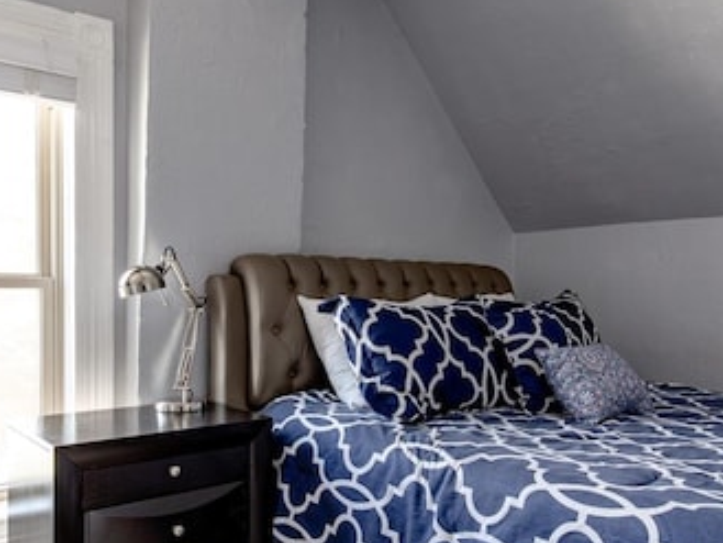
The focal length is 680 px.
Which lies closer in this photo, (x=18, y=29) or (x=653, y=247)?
(x=18, y=29)

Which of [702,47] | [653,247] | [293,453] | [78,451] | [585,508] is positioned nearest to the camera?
[585,508]

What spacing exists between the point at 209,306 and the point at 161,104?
27.3 inches

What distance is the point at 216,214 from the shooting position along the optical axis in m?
2.41

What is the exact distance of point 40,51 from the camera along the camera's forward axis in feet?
6.95

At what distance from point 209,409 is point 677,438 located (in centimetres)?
133

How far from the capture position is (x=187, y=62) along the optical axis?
92.0 inches

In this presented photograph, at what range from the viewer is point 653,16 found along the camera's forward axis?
8.44ft

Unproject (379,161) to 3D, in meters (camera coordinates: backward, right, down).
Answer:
(-3.18, 0.07, -0.50)

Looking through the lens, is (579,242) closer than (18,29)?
No

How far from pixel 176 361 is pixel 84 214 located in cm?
58

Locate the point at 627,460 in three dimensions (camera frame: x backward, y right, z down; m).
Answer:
(-1.54, 0.58, 0.42)

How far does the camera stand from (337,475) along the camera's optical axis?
5.89 ft

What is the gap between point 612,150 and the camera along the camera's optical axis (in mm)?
3065

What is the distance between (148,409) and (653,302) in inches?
92.0

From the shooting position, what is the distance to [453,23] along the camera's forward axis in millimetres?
3063

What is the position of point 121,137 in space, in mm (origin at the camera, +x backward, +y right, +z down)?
(-2309, -821, -456)

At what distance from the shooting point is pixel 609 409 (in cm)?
207

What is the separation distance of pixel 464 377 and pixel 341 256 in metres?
1.05

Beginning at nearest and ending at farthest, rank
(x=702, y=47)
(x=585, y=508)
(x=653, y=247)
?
(x=585, y=508)
(x=702, y=47)
(x=653, y=247)

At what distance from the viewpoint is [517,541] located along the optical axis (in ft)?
4.48

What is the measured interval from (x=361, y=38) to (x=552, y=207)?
1.26 m

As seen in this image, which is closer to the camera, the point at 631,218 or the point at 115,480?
the point at 115,480
